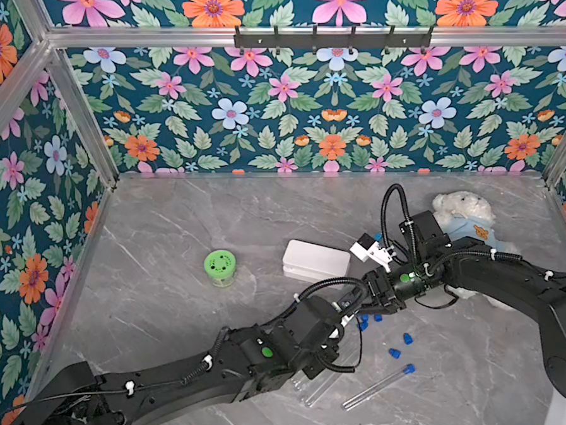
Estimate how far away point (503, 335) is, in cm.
94.6
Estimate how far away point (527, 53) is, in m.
0.998
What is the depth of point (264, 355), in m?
0.600
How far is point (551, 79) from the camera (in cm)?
104.9
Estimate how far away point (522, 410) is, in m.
0.859
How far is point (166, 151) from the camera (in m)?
1.216
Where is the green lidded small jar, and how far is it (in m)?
(219, 265), 0.993 m
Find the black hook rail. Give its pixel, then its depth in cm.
(314, 38), 93.8 cm
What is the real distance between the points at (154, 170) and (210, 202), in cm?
21.5
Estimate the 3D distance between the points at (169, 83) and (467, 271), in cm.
76.6
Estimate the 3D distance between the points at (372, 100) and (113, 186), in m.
0.716
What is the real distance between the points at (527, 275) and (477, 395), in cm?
39.1
